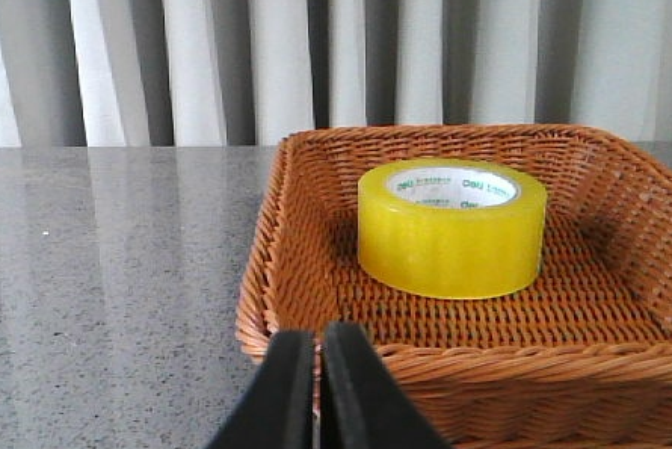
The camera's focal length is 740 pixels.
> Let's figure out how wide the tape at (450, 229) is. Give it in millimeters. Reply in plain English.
The span of the tape at (450, 229) from edge to edge is 109 millimeters.
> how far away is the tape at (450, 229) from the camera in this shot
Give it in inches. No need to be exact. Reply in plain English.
Measured from the camera, the tape at (450, 229) is 16 inches away.
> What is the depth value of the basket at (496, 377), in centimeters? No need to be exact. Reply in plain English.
Measured from the camera, the basket at (496, 377) is 26 centimeters away.
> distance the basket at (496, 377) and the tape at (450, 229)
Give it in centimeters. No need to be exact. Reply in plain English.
As the crow flies, the basket at (496, 377) to the tape at (450, 229) is 15 centimeters.
